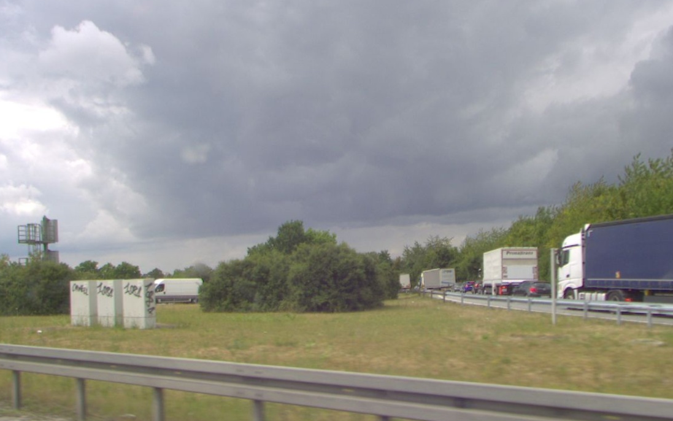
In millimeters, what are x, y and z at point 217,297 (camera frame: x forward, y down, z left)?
(33625, 4747, 6715)

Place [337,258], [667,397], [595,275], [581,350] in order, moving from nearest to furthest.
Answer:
[667,397] → [581,350] → [595,275] → [337,258]

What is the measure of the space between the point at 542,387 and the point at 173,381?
5.85 metres

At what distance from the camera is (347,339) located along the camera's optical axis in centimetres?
1600

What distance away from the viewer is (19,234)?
44.5m

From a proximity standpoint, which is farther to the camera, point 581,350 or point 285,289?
point 285,289

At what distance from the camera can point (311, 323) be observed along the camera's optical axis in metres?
23.8

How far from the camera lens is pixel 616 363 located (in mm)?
10902

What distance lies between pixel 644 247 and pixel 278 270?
18458 mm

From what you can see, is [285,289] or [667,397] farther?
[285,289]

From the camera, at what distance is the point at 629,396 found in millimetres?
8208

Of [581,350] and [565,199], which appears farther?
[565,199]

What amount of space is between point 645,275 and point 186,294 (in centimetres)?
4185

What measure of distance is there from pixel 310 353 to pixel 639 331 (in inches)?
397

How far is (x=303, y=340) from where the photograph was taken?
15487 millimetres

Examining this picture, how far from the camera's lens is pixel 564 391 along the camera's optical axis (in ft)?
27.7

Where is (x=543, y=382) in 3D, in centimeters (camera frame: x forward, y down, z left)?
(960, 270, -337)

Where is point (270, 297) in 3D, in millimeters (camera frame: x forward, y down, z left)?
(32804, 4607, 3634)

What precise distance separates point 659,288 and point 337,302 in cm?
1451

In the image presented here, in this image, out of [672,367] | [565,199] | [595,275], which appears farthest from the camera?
[565,199]

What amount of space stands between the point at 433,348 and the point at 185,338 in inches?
297

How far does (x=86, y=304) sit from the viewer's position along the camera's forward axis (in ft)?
80.2

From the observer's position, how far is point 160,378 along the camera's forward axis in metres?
5.91
